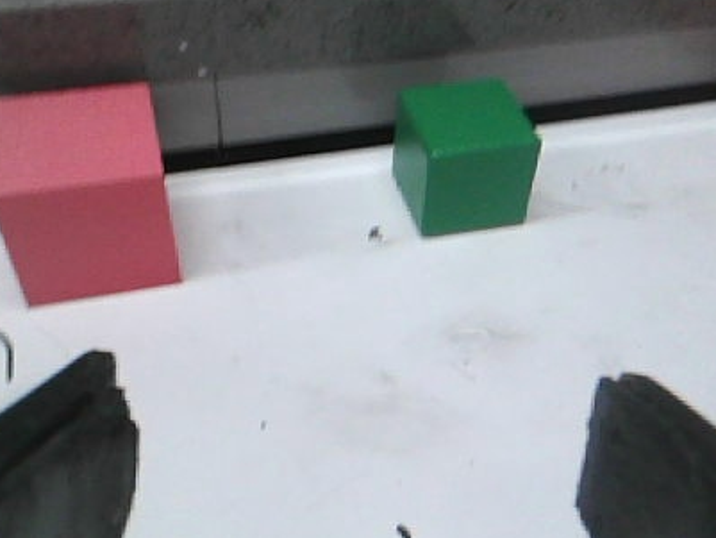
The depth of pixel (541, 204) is 399 millimeters.
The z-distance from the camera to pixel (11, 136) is 325 millimeters.
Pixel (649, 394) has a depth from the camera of 100 millimeters.
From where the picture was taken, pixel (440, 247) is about 376 millimeters away.
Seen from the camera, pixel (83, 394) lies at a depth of 98 millimeters.
